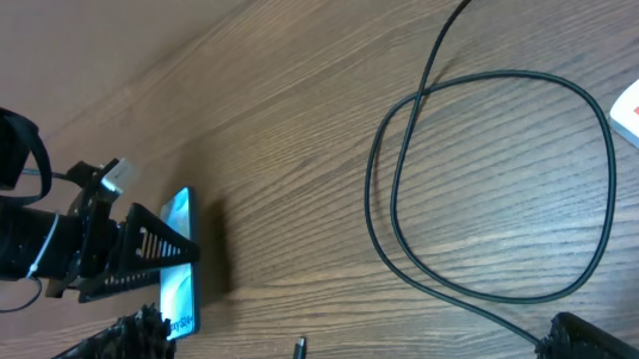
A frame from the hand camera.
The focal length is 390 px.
Q1. Along the gripper's pointing direction, would the phone at [179, 292] lie beyond a 20 in advance? Yes or no?
A1. No

Q2. How far must I translate sideways so my jaws align with the phone at [179, 292]? Tell me briefly.
A2. Approximately 7.5 in left.

